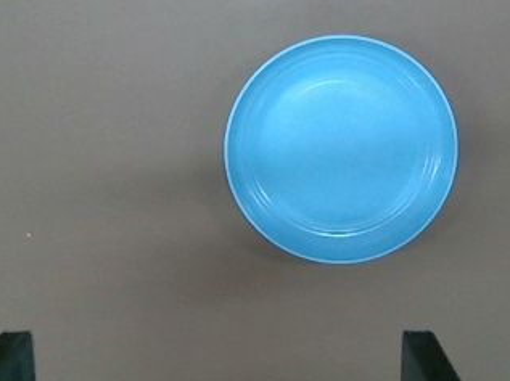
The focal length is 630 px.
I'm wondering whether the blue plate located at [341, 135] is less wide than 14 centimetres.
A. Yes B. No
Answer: B
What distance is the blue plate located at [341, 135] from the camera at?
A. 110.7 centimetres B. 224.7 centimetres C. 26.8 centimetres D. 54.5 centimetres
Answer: D
